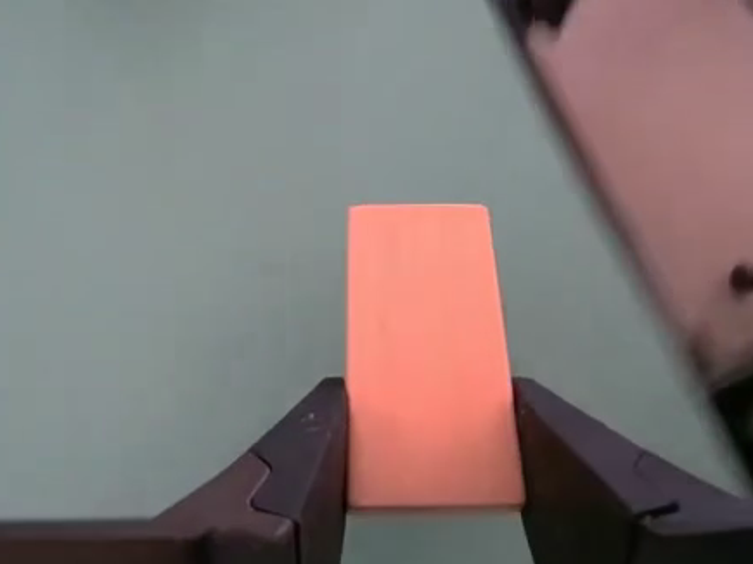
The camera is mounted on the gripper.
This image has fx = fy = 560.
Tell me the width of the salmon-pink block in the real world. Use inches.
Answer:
Around 1.1 inches.
